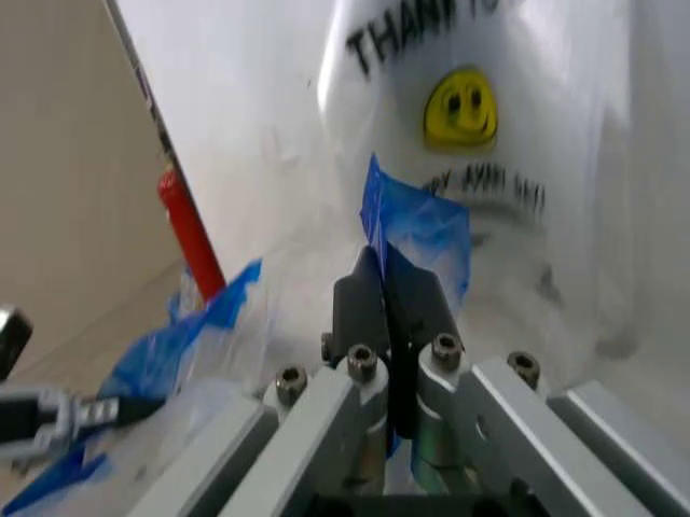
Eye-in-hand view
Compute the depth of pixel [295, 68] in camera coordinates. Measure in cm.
52.8 centimetres

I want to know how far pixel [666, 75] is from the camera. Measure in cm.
26.7 centimetres

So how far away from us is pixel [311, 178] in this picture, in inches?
23.6 inches

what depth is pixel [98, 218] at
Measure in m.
1.891 metres

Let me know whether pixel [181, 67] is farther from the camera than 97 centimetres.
no

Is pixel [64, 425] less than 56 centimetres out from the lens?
yes

